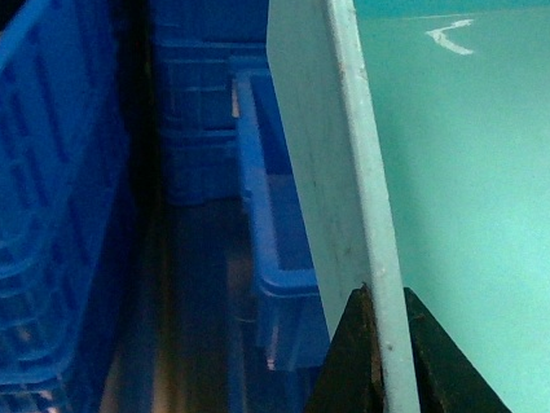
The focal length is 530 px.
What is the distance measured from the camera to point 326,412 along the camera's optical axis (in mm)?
67

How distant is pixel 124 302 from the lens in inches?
32.60

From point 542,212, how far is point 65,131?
49.9 centimetres

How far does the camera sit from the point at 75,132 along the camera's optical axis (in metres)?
0.600

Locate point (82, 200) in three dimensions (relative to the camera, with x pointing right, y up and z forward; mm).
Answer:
(-221, 8, 634)

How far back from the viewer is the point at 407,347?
0.074 meters

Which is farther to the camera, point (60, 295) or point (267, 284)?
point (60, 295)

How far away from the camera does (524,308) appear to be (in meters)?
0.171

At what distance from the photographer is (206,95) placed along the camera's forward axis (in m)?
0.835

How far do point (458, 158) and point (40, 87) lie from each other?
1.374 ft

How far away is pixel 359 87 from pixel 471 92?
13.8cm

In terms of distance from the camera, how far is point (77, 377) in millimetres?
639

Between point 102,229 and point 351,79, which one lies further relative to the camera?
point 102,229

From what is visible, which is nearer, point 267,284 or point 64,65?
point 267,284

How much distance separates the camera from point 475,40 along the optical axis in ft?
0.633

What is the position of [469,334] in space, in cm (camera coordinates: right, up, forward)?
(6.4, -4.2, 16.7)

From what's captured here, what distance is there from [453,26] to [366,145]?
14.8 cm

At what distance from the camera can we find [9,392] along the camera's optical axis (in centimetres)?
58.9

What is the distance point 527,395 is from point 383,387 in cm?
11.5

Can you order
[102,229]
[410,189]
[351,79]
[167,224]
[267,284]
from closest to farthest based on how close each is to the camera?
[351,79] < [410,189] < [267,284] < [102,229] < [167,224]

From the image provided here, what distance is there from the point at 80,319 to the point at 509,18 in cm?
58.3

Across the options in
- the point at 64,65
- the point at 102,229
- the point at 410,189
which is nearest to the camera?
the point at 410,189

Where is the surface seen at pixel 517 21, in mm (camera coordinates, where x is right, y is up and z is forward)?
(97, 74, 198)
